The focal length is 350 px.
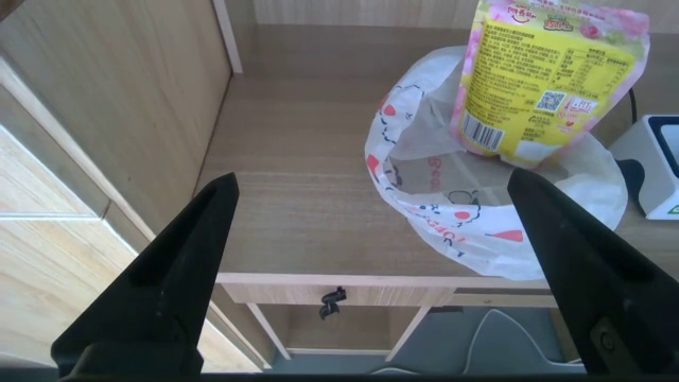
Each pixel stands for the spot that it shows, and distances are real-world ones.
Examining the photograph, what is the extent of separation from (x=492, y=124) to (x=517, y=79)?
58mm

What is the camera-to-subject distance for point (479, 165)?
1.463 ft

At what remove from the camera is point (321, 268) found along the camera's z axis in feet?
1.210

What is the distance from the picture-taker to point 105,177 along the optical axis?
26.0cm

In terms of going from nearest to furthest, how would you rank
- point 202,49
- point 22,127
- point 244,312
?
point 22,127
point 202,49
point 244,312

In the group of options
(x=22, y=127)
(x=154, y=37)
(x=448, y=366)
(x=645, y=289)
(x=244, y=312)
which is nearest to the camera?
(x=645, y=289)

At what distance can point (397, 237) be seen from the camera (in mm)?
392

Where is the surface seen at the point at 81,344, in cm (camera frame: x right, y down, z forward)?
(-5.0, 2.8, 6.7)

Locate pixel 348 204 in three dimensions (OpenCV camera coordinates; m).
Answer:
(0.012, 0.006, 0.415)

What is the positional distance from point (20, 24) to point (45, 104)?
0.041 m

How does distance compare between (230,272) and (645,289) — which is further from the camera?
(230,272)

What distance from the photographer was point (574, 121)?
0.394m

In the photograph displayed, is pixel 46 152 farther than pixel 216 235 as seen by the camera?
Yes

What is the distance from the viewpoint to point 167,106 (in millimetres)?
349

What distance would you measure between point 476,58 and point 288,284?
0.333 meters

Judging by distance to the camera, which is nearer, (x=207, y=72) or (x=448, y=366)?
(x=207, y=72)

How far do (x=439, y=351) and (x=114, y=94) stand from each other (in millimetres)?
995

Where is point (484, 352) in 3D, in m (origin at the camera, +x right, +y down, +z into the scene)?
(0.414, 0.432, 0.988)

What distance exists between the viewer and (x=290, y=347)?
86.1cm

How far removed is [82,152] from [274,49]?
41.5 cm

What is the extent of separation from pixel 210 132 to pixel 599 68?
452 millimetres

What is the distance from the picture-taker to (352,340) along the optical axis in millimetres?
875

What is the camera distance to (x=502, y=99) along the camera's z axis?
395 millimetres
